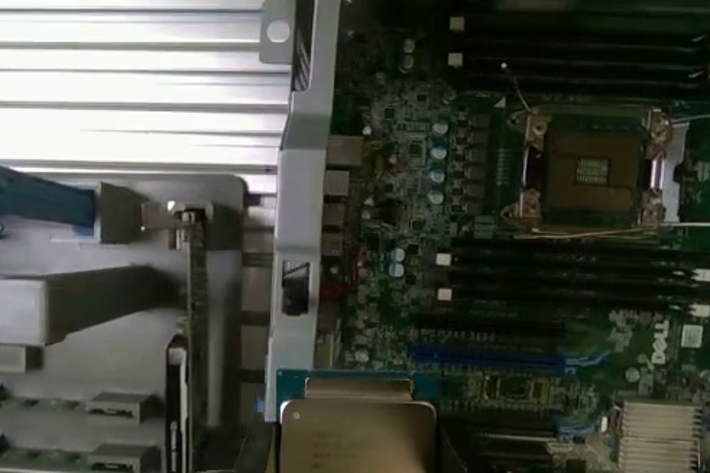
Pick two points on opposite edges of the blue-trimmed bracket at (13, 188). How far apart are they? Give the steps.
Actual size ≈ 2.1 cm
Edges: (10, 214), (16, 171)
Size in pixels = √((16 − 10)² + (214 − 171)²) = 43 px
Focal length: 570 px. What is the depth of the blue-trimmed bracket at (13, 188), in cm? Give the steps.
Depth = focal length × actual size / size in pixels = 570 × 2.1 / 43 = 27.8 cm
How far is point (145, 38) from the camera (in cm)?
37.7
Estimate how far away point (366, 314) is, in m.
0.36
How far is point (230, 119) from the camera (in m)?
0.38
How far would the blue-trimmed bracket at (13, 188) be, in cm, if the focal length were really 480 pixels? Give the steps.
Depth = focal length × actual size / size in pixels = 480 × 2.1 / 43 = 23.4 cm
